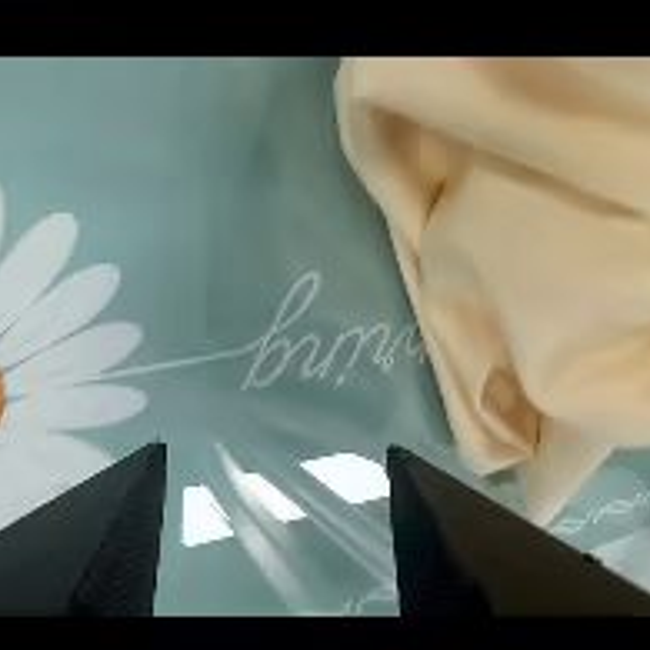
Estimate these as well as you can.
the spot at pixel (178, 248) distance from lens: 24.0 centimeters.
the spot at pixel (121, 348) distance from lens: 23.6 centimeters.
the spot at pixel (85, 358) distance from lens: 23.0 centimeters.
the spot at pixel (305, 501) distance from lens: 28.9 centimeters.
